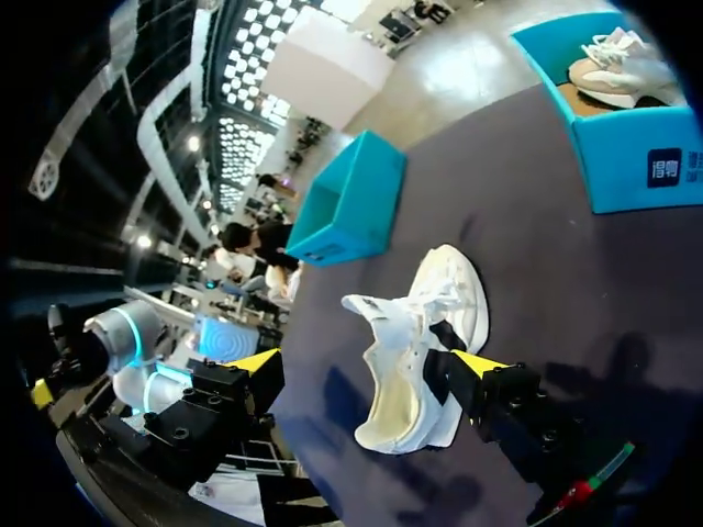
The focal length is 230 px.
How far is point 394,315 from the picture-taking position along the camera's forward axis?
22.4cm

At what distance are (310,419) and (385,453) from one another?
31.2 centimetres

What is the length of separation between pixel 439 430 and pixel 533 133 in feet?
1.56

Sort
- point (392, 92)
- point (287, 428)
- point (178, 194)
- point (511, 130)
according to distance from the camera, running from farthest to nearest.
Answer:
point (178, 194) > point (392, 92) > point (287, 428) > point (511, 130)

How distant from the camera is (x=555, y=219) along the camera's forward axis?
21.9cm

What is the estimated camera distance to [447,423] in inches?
9.07

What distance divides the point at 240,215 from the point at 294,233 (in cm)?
639.9

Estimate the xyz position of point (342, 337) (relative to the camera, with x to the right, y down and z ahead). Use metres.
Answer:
(-0.059, 0.164, 0.538)

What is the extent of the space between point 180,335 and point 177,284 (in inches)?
67.55

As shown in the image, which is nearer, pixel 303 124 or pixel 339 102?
pixel 339 102

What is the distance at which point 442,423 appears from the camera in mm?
227

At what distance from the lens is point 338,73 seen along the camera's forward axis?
12.097 ft

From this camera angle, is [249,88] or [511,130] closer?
[511,130]

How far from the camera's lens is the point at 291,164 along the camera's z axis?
627.5 cm

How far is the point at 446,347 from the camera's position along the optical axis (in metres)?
0.24

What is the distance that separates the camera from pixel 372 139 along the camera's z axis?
0.52 metres

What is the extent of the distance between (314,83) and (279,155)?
105.02 inches

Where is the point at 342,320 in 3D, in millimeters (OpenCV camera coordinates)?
(-62, 126, 567)

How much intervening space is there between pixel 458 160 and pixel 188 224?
783.0 cm

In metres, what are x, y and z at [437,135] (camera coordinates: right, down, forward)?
(0.180, -0.341, 0.498)

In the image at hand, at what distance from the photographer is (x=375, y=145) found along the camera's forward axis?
52.2 cm

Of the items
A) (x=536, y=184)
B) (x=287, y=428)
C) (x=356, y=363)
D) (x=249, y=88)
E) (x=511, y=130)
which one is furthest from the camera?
(x=249, y=88)

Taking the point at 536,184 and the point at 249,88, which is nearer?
the point at 536,184
